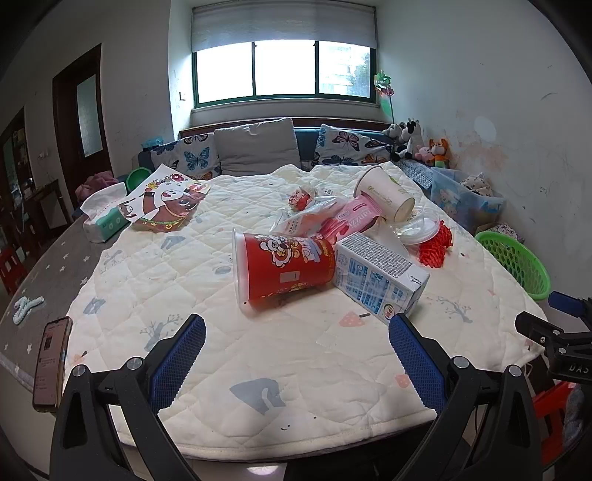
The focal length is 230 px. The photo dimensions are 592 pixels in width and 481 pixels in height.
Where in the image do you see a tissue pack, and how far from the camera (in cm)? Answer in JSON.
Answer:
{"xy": [101, 216], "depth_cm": 39.6}

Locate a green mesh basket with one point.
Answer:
(514, 262)

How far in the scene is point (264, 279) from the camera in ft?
0.76

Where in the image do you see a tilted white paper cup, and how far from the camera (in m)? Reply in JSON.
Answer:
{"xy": [384, 192], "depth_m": 0.319}

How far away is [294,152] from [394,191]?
1.42 meters

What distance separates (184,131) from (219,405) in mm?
2220

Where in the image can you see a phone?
(50, 364)

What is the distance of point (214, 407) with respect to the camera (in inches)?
6.38

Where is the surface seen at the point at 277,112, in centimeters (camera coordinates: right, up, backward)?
(-18.6, 145.1, -205.0)

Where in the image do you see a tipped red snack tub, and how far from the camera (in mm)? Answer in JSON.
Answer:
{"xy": [285, 268], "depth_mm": 239}

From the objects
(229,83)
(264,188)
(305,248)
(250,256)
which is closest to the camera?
(250,256)

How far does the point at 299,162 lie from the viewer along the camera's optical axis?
1610 mm

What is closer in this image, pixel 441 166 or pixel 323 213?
pixel 323 213

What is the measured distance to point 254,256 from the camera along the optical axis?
0.748 feet

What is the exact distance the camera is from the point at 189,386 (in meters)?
0.18

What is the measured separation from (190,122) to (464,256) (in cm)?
257.9

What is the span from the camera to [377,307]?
238mm

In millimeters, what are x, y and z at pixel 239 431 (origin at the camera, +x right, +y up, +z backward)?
(-47, -153, -145)

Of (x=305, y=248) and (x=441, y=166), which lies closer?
(x=305, y=248)

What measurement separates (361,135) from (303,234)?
158.9cm

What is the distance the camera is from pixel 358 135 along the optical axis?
1.56 meters

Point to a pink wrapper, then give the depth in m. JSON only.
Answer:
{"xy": [351, 218], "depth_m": 0.312}

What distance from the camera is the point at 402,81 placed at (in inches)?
59.06
